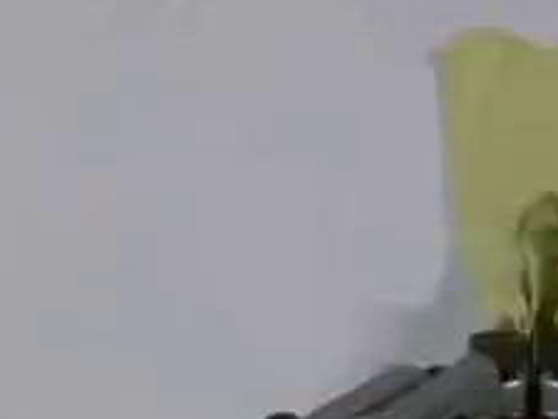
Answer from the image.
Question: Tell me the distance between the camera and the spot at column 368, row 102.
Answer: 39.2 centimetres

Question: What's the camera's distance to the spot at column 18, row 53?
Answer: 43.8 centimetres

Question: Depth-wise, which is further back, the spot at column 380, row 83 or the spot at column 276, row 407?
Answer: the spot at column 380, row 83

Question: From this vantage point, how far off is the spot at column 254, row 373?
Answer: 26.1 centimetres

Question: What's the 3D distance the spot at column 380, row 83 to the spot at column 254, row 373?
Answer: 19.3 centimetres

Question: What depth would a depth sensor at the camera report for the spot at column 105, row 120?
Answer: 38.4 centimetres

